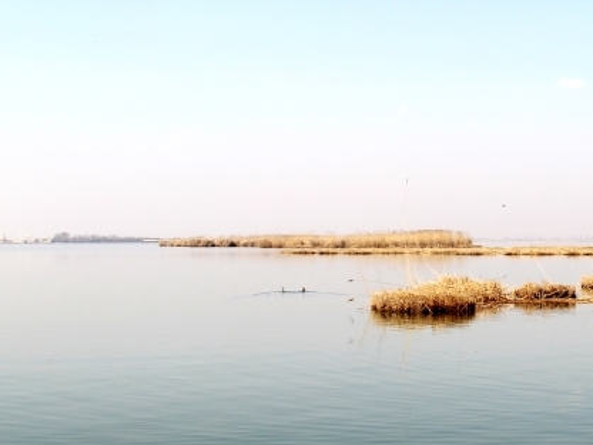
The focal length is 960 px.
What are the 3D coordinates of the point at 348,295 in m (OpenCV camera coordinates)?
(1.91, 2.66, 34.57)

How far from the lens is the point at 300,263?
206ft

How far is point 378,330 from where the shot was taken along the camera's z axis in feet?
76.2

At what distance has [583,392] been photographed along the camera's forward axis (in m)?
13.6

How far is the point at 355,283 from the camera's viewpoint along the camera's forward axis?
4146cm

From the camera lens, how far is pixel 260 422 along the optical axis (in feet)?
40.1

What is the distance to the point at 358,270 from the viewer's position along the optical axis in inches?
2022

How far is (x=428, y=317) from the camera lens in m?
26.4

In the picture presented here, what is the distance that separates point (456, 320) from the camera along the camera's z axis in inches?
1002

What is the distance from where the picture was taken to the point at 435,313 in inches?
1063

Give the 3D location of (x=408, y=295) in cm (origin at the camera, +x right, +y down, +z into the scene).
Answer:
(320, 212, 2721)
